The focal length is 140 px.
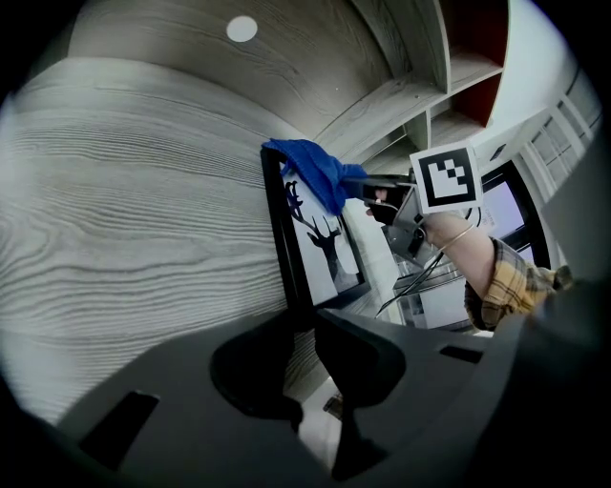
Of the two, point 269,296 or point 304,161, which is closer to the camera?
point 269,296

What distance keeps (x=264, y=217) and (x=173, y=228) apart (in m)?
0.078

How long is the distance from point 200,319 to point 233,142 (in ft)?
0.578

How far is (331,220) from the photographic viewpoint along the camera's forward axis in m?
0.198

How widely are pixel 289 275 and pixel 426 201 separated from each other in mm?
157

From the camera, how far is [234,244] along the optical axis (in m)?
0.098

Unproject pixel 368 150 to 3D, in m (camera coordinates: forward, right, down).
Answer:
(0.450, 0.229, -0.339)

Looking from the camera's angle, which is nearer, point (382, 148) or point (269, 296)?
point (269, 296)

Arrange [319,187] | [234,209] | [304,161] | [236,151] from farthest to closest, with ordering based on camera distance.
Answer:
[319,187] > [304,161] > [236,151] > [234,209]

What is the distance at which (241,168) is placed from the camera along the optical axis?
13.1 centimetres

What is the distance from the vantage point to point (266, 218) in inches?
5.29

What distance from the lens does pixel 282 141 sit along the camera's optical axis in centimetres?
15.0

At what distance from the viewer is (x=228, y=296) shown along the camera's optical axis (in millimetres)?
81

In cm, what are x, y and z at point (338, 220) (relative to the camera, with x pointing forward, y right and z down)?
(21.5, 5.1, -3.4)

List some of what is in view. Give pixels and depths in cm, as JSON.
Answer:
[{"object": "cloth", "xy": [311, 172], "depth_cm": 16.9}]

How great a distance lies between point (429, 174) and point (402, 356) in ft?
0.523

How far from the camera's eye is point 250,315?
8.5 cm

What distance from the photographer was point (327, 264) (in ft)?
0.508
